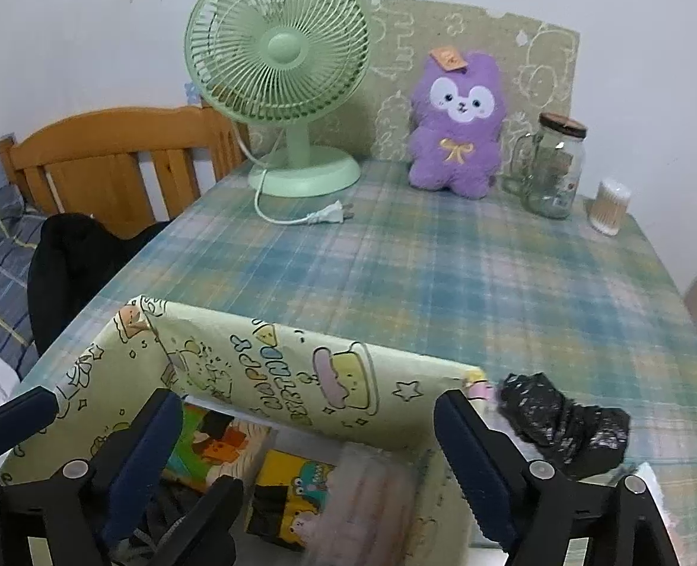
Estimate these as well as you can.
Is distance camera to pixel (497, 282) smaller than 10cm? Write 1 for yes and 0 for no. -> 0
